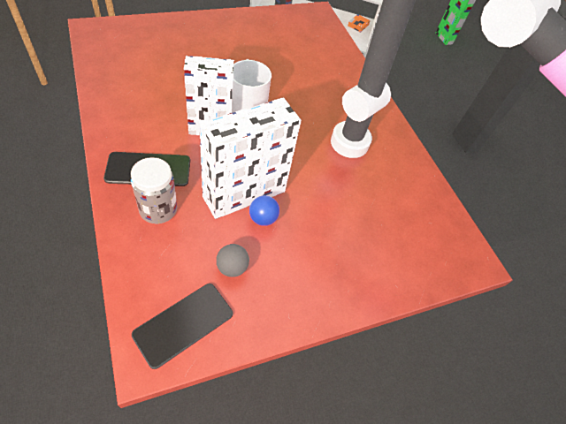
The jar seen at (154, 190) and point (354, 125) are 42.6 centimetres apart.
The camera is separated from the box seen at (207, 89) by 81.4 centimetres.
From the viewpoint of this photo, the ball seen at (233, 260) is 70.2 centimetres away.
